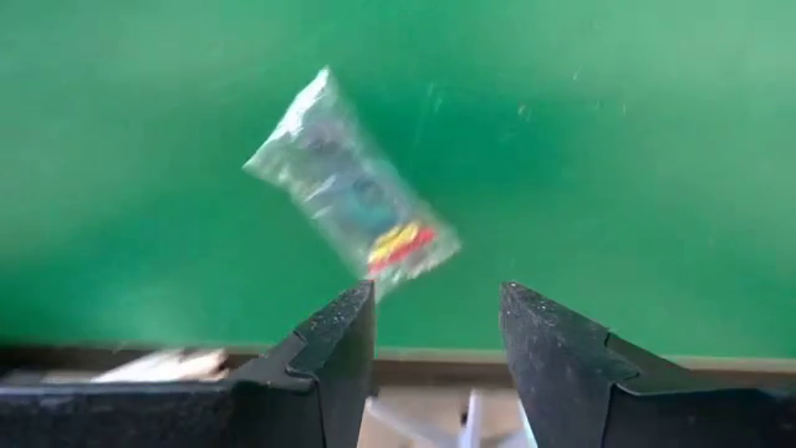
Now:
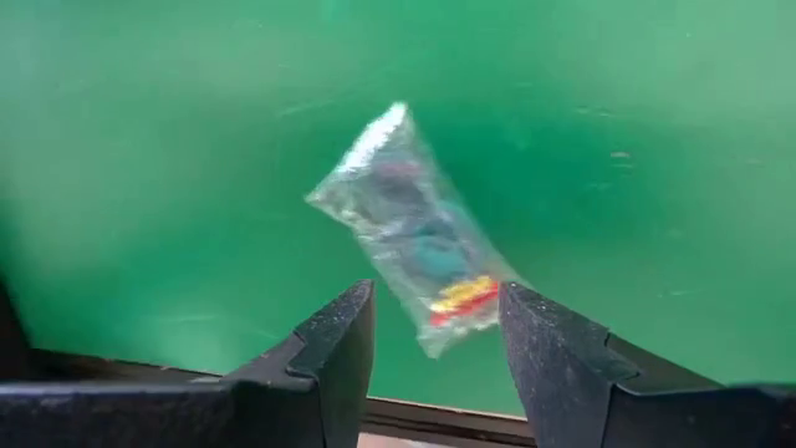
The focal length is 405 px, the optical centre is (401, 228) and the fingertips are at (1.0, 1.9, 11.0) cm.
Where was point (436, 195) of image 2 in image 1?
[363, 154]
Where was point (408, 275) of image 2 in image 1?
[343, 230]
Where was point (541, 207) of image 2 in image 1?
[459, 159]
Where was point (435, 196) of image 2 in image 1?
[362, 154]
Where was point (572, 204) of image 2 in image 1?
[486, 156]
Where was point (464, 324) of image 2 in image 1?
[397, 272]
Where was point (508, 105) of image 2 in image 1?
[423, 68]
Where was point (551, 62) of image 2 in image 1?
[459, 28]
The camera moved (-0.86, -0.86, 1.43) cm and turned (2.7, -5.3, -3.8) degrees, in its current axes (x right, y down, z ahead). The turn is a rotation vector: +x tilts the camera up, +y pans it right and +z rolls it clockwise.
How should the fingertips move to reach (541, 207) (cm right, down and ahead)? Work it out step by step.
In image 1: (459, 159)
Lens distortion: small
Corrected for the turn = (459, 159) rotated by (-2.7, 5.3, 3.8) degrees = (501, 183)
Parallax in x = 501 - 541 = -40 px
Pixels from centre = 501 - 401 = 100 px
Depth = (focal length × move right - pixels from centre × move ahead) / parallax = (405 × (-0.86) - 100 × 1.43) / (-40) = (-348.3 - 143) / (-40) = -491.3 / (-40) = 12.3 cm
Right of the camera = (x - centre x) × depth / focal length = (541 - 401) × 12.3 / 405 = 4.3 cm
Down from the camera = (y - centre y) × depth / focal length = (207 - 228) × 12.3 / 405 = -0.6 cm
From the fingertips = (right, down, depth) - fingertips = (4.3, -0.6, 12.3) - (1.0, 1.9, 11.0) = (3.3, -2.5, 1.3) cm
Between the fingers? no
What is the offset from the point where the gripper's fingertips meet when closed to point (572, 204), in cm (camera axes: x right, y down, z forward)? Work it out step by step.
In image 1: (486, 156)
Lens distortion: small
Corrected for the turn = (486, 156) rotated by (-2.7, 5.3, 3.8) degrees = (529, 181)
Parallax in x = 529 - 572 = -43 px
Pixels from centre = 529 - 401 = 128 px
Depth = (focal length × move right - pixels from centre × move ahead) / parallax = (405 × (-0.86) - 128 × 1.43) / (-43) = (-348.3 - 183.04) / (-43) = -531.34 / (-43) = 12.4 cm
Right of the camera = (x - centre x) × depth / focal length = (572 - 401) × 12.4 / 405 = 5.2 cm
Down from the camera = (y - centre y) × depth / focal length = (204 - 228) × 12.4 / 405 = -0.7 cm
From the fingertips = (right, down, depth) - fingertips = (5.2, -0.7, 12.4) - (1.0, 1.9, 11.0) = (4.2, -2.6, 1.4) cm
Between the fingers? no
